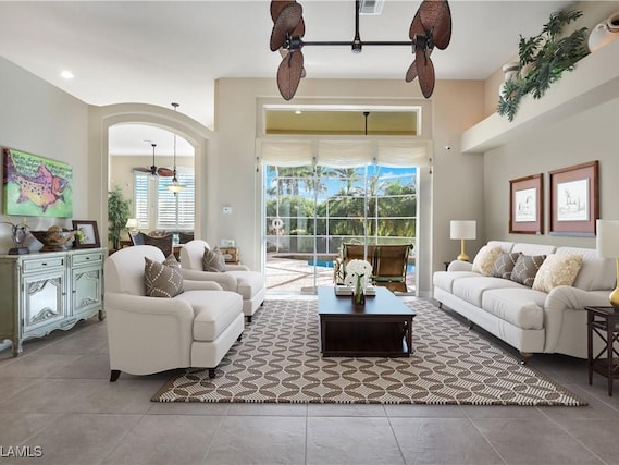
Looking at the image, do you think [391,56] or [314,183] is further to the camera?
[314,183]

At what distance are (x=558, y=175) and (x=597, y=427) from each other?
328 cm

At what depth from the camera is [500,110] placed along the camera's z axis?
5.03 meters

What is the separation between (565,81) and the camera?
3920 mm

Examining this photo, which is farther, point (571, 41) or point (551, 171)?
point (551, 171)

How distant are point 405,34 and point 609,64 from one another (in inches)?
95.9

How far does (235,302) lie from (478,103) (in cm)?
549

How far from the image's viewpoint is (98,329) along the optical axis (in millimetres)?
4701

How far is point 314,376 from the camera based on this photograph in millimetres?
3150

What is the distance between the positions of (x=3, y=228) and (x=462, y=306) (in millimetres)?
5047

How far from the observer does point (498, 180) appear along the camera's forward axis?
20.4 ft

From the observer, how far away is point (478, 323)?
4.23 m

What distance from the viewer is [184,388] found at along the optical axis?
9.51ft

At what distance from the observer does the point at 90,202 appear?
5388 mm

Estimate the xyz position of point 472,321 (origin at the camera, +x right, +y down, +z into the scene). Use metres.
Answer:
(1.91, 1.05, 4.54)

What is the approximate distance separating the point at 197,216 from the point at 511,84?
4988 millimetres

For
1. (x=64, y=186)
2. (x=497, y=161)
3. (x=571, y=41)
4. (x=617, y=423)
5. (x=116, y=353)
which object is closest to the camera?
(x=617, y=423)

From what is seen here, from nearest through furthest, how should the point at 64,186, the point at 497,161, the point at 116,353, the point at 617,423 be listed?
the point at 617,423 → the point at 116,353 → the point at 64,186 → the point at 497,161

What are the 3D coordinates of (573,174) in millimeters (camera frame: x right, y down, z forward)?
(3029, -660, 4414)

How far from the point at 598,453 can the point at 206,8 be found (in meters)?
5.22

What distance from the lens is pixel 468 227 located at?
6005 mm

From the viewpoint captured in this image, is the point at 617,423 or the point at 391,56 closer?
the point at 617,423

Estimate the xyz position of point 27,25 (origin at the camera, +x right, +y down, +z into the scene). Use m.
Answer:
(-3.41, -2.51, 4.78)
